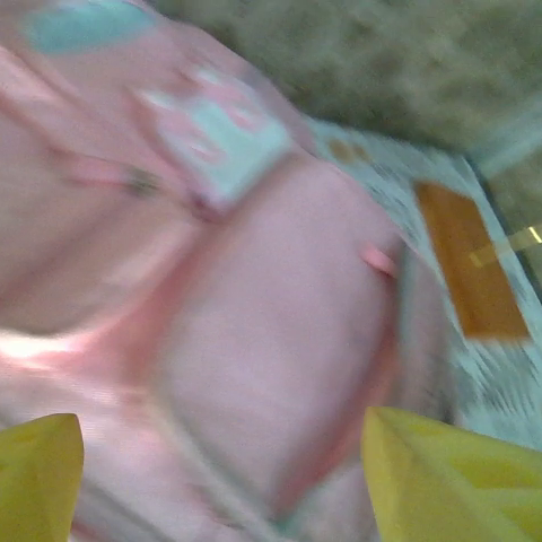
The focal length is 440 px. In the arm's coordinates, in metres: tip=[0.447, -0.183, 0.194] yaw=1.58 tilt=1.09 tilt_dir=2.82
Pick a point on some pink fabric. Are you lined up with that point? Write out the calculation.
Pink fabric: at (278, 340)
Spot straight below the gripper: (88, 477)
Error right in the image: about 0.081 m
Error up in the image: about 0.064 m
Image right, in the arm's axes = (cos(yaw), sin(yaw)) = (cos(1.58), sin(1.58)) = (-0.009, 1.000)
Image up, in the arm's axes = (-sin(yaw), cos(yaw)) = (-1.000, -0.009)
Move = error right * image right + error up * image up = 0.081 * (-0.009, 1.000) + 0.064 * (-1.000, -0.009) = (-0.065, 0.080) m
Goal = tip + move = (0.447, -0.183) + (-0.065, 0.080) = (0.382, -0.103) m
Length of the move = sqrt((-0.065)^2 + 0.080^2) = 0.103 m
Lined up (within 0.02 m)? 0.103 >= 0.02, so no
